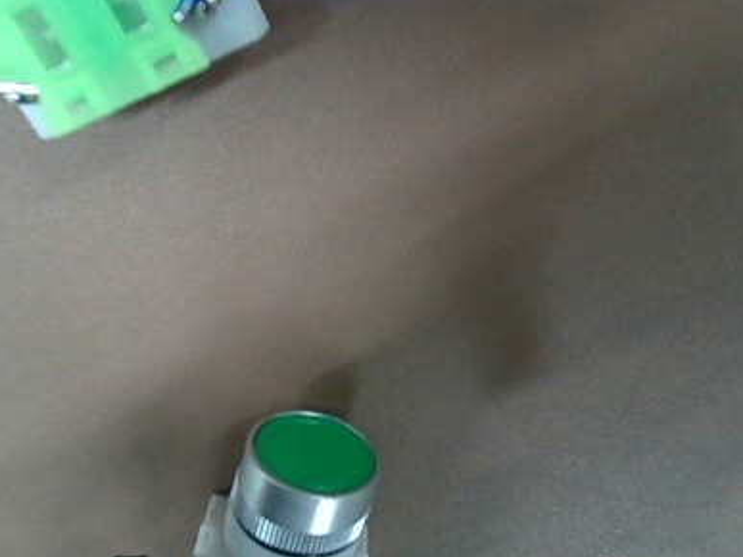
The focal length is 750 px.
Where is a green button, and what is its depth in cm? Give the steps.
Location: (319, 454)
Endpoints: (258, 433), (372, 471)
Size in the image = sqrt((372 - 258)^2 + (471 - 433)^2) = 120 px
Physical size: about 2.4 cm
Depth = focal length * physical size / size in the image = 750 * 2.4 / 120 = 15.0 cm
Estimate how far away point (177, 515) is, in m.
0.17
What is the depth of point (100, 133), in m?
0.13
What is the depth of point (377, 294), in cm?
14.7
